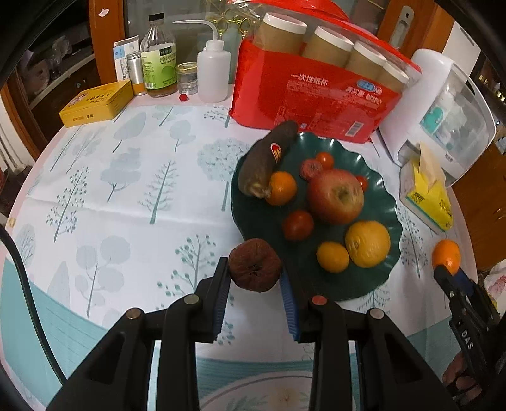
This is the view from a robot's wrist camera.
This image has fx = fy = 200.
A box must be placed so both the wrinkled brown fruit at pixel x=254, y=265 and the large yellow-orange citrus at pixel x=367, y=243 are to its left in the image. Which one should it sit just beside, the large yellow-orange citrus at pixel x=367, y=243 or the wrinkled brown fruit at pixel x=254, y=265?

the large yellow-orange citrus

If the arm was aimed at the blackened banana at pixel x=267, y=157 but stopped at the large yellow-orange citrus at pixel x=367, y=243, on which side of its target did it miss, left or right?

right

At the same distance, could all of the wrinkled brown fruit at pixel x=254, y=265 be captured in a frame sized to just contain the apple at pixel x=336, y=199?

yes

